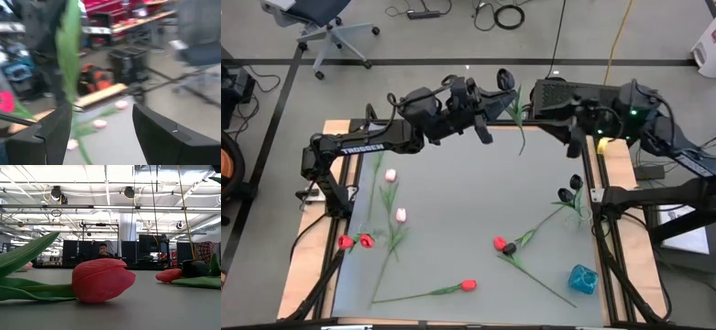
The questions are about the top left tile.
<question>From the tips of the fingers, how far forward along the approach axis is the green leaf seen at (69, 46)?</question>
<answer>2.1 in</answer>
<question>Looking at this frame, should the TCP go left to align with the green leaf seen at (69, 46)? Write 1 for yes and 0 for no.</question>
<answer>1</answer>
